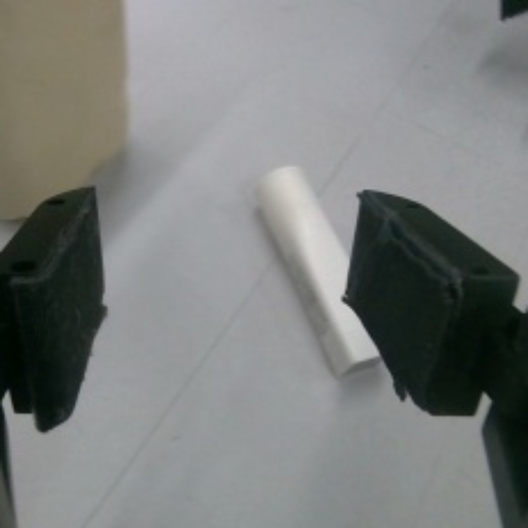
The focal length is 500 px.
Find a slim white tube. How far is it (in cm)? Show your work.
Pixel: (314, 254)
Opposite edges: (276, 172), (363, 366)
Size in pixels = sqrt((363 - 276)**2 + (366 - 172)**2) = 213 px
Actual size ~ 8.8 cm
Depth = focal length * actual size / size in pixels = 500 * 8.8 / 213 = 20.7 cm
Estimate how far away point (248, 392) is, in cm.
18.9
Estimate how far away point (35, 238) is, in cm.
9.0
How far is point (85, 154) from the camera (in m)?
0.211
